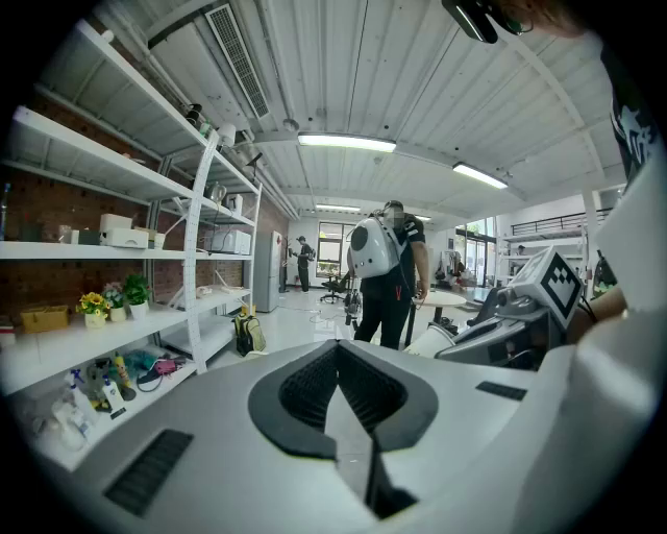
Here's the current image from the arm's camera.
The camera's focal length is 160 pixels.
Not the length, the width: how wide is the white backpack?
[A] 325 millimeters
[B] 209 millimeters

[A]

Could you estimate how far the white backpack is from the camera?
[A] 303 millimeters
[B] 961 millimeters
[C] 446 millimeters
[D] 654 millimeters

[B]

